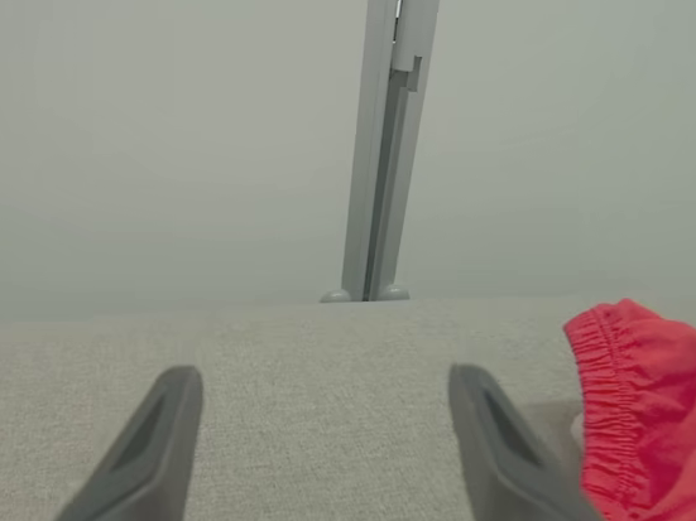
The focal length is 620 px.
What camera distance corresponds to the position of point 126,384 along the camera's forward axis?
12.26 inches

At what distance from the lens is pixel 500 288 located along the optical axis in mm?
808

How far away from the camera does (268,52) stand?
2.013ft

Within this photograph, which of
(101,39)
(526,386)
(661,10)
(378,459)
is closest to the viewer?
(378,459)

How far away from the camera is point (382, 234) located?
0.74 meters

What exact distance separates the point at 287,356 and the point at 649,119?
59.9 cm

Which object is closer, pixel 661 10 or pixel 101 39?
pixel 101 39

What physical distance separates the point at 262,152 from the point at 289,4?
14.5 cm

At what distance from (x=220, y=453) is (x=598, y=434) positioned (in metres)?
0.15

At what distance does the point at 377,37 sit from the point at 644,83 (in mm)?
324

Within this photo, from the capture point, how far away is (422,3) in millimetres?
640

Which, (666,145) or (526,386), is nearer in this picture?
(526,386)

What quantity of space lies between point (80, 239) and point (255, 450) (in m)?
0.46

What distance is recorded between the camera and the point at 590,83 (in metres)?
0.71

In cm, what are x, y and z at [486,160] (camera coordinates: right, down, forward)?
(15.9, -11.4, 72.9)

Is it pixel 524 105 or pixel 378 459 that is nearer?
pixel 378 459

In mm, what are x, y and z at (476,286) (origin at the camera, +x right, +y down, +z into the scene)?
(164, 35, 801)

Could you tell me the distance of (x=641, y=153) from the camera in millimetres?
765

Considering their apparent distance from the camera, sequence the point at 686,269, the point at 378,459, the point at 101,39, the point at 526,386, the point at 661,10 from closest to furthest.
the point at 378,459, the point at 526,386, the point at 101,39, the point at 661,10, the point at 686,269

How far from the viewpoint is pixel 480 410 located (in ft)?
0.29

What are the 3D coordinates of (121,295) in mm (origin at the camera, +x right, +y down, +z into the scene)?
(-249, 40, 678)

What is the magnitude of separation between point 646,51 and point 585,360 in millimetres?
580

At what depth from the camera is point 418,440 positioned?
280mm
